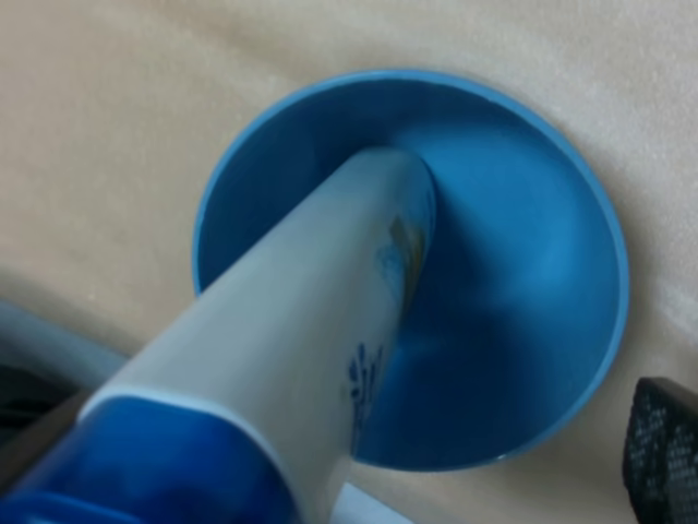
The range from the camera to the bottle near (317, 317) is 4.2 in.
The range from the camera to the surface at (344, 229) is 5.3 in.
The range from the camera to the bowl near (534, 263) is 8.4 in.
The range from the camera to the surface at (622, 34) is 7.5 in.
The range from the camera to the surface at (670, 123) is 7.8 in.
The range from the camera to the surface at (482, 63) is 7.9 in.
